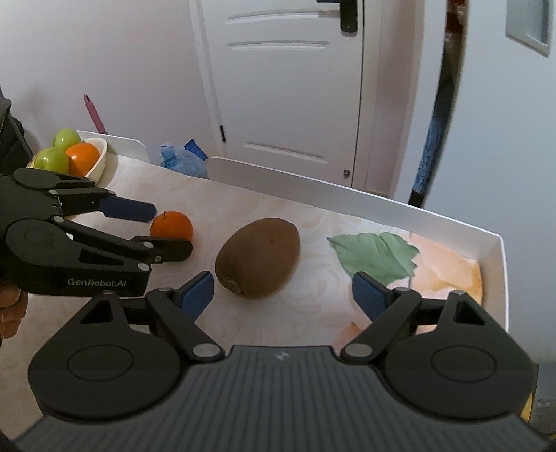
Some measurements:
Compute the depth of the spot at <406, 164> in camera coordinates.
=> The camera is 22.8 centimeters from the spot at <406, 164>.
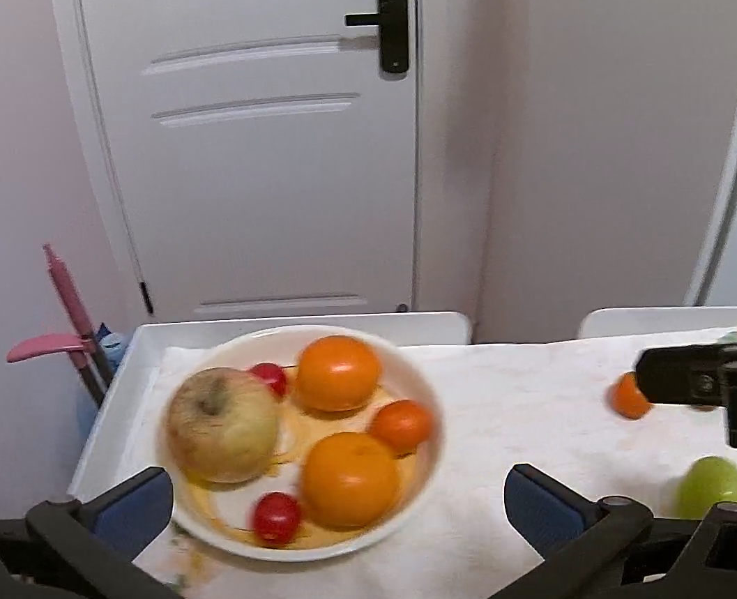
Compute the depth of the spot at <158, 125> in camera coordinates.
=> The camera is 112.1 centimeters from the spot at <158, 125>.
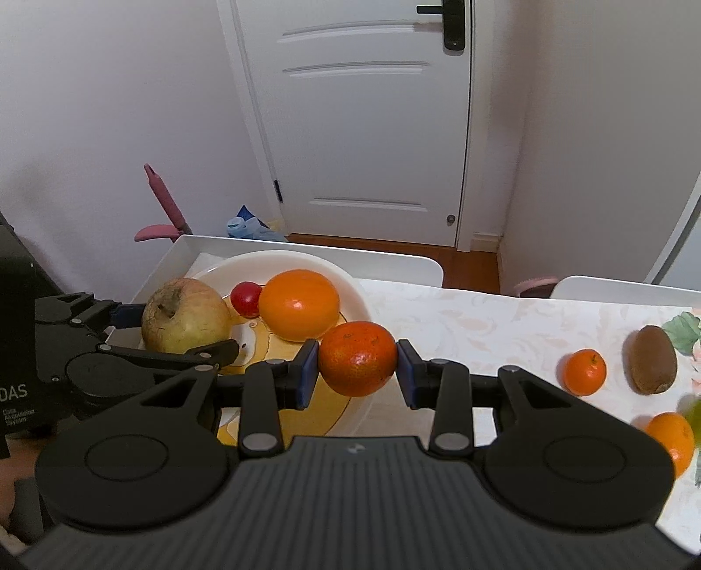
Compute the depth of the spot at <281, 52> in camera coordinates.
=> The camera is 89.2 centimeters from the spot at <281, 52>.
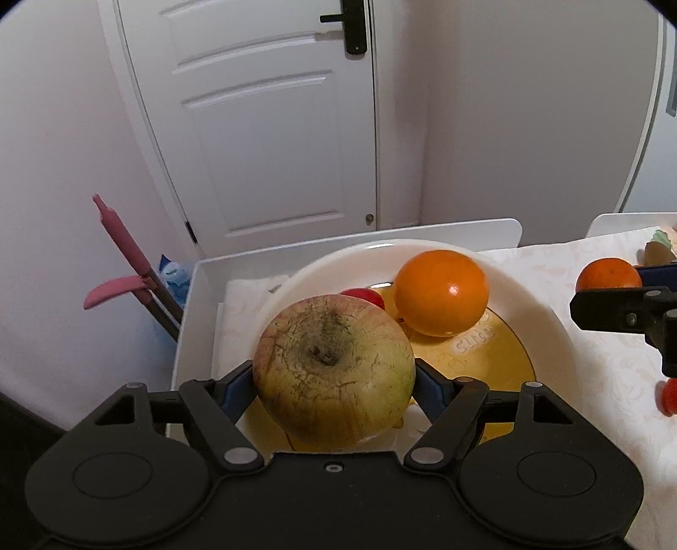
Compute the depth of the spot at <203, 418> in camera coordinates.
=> The camera is 7.4 centimeters from the spot at <203, 418>.
